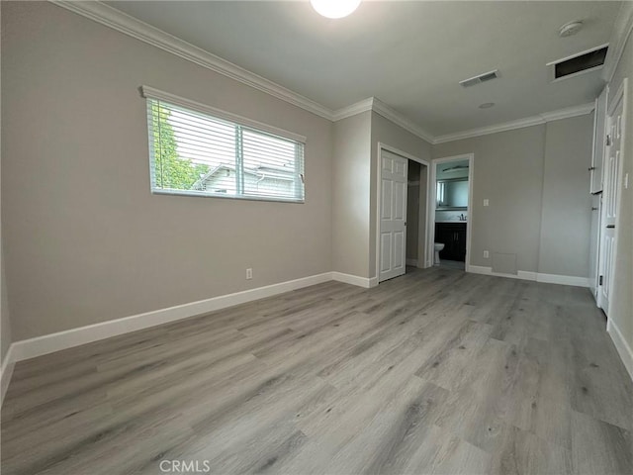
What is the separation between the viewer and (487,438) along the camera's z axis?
3.62 ft

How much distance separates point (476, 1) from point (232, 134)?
2.35 m

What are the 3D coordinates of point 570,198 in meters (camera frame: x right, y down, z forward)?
(3.72, -0.57, 3.68)

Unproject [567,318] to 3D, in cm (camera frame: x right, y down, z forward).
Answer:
(245, 79, 245)

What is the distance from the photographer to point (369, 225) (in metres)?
3.55

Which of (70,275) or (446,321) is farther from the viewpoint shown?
(446,321)

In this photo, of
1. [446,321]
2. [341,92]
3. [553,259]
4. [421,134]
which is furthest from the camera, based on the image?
[421,134]

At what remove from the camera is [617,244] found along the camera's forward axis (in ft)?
6.66

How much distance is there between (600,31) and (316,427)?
12.0ft

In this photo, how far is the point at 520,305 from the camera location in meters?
2.83

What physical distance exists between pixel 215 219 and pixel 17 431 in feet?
6.12

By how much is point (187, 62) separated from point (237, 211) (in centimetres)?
148

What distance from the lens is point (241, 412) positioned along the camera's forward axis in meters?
1.26

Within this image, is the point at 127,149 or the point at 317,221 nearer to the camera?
the point at 127,149

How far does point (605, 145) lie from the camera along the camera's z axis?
106 inches

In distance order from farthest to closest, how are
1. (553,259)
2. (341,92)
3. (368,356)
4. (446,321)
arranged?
(553,259) > (341,92) > (446,321) > (368,356)

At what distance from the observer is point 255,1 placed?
187 centimetres

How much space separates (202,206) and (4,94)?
4.58 ft

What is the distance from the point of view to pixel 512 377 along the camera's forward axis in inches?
60.7

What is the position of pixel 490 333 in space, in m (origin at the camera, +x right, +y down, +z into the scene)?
(1.47, 0.82, 2.12)

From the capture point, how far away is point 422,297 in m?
3.12

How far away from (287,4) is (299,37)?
343 millimetres

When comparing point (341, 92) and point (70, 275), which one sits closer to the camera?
point (70, 275)
